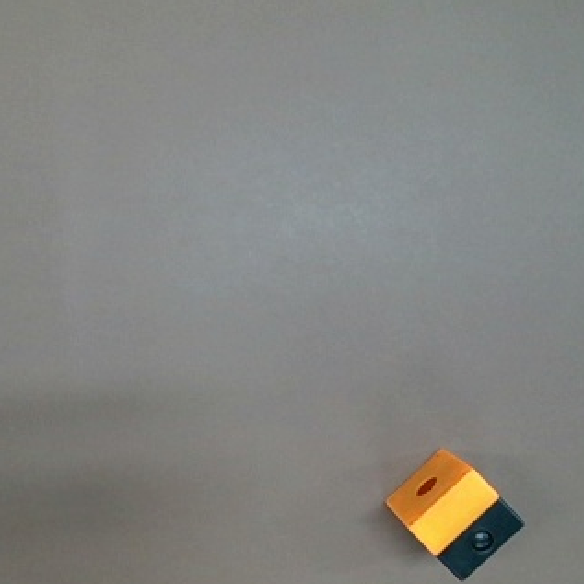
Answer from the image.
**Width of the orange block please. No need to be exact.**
Around 71 millimeters, I'd say.

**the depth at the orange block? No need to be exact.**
The camera is 572 millimeters from the orange block.

